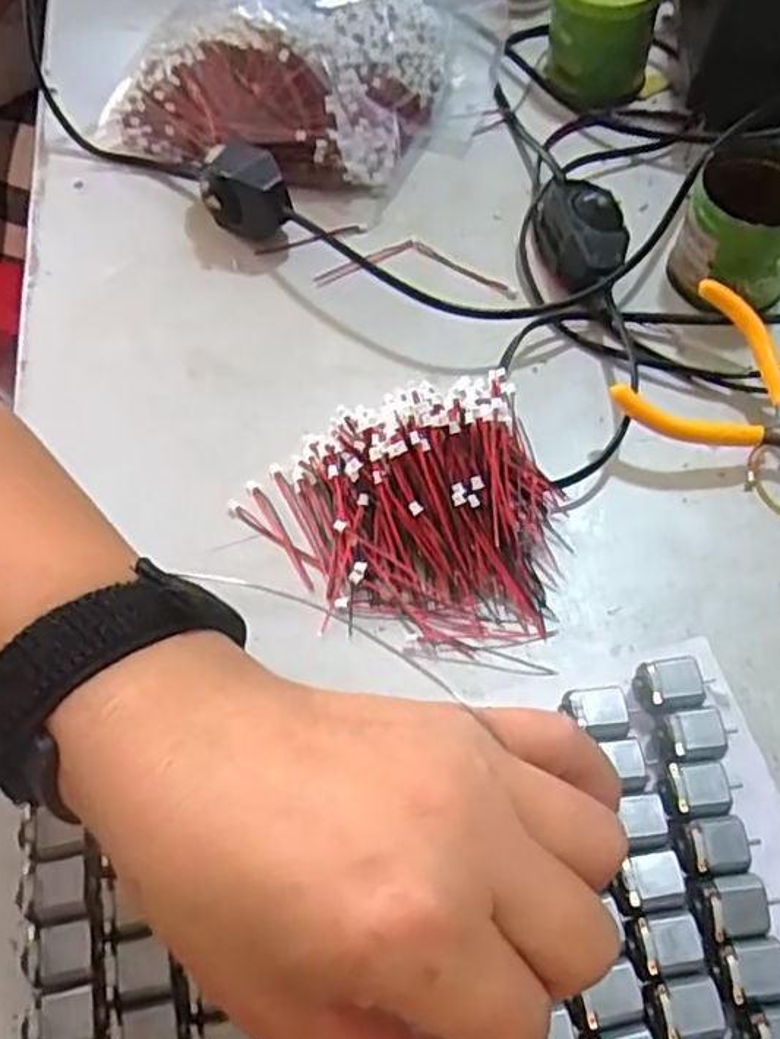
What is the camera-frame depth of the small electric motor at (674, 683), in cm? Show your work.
Opposite edges: (633, 694), (704, 678)
True span across the line of sight ≈ 2.7 cm
Span in pixels = √((704 − 633)² + (694 − 678)²) = 73 px
Focal length ≈ 830 px
Distance = focal length × true span / span in pixels = 830 × 2.7 / 73 = 30.7 cm
